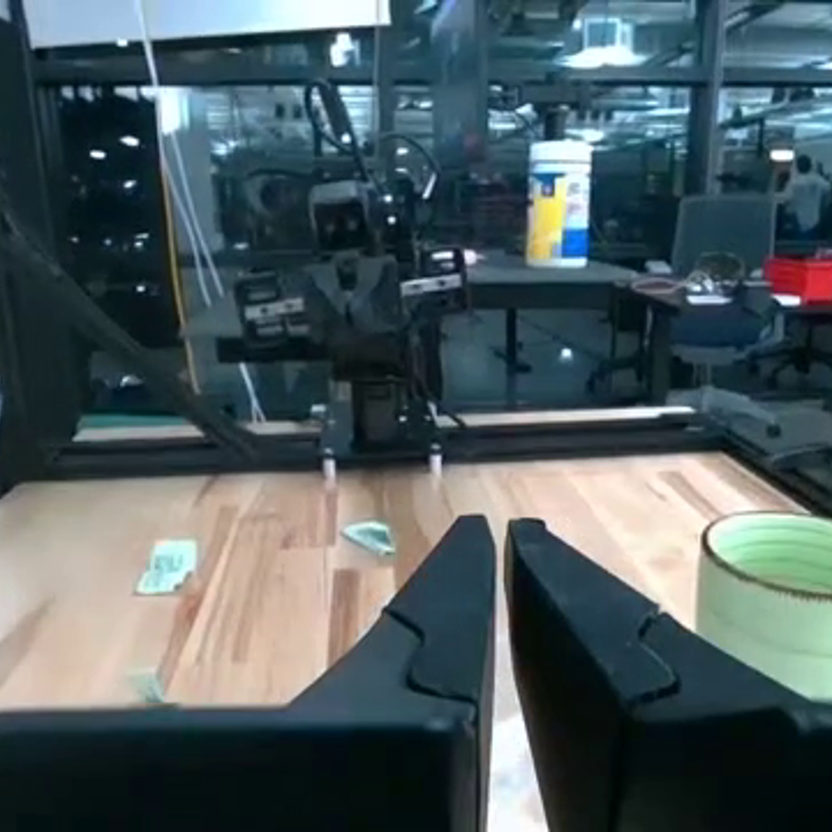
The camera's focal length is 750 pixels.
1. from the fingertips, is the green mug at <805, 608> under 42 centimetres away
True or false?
true
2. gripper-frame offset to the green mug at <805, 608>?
right: 14.0 centimetres; down: 12.4 centimetres; forward: 16.3 centimetres
